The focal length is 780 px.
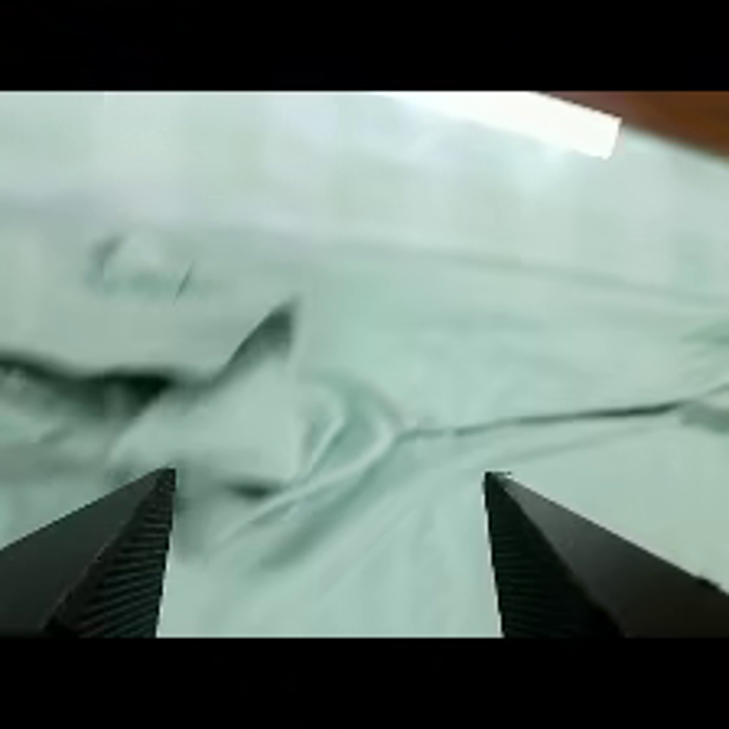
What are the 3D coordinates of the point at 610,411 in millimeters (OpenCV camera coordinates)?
(154, 20, 445)

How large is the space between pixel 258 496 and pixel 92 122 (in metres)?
0.176

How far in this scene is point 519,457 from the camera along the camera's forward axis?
1.362 feet

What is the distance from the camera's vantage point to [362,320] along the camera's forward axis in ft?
1.248

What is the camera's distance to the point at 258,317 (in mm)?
357

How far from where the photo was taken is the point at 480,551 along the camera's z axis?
400 millimetres

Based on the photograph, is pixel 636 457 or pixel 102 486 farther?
pixel 636 457

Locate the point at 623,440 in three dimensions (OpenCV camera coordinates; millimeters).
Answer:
(162, 37, 448)

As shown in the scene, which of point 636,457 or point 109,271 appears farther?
point 636,457

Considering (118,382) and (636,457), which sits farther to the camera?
(636,457)

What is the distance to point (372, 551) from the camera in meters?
0.374

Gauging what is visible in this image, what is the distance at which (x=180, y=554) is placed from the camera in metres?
0.334

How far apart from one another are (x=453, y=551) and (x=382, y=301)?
0.131 m

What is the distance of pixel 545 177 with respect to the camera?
43.7 centimetres

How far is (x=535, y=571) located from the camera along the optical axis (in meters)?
0.101

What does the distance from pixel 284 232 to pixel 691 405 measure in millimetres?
276

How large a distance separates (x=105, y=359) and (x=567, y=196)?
273 millimetres

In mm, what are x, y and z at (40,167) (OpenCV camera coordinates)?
(-123, -86, 321)

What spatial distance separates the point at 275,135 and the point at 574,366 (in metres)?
0.206

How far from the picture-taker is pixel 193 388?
0.341m

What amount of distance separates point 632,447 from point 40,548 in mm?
413
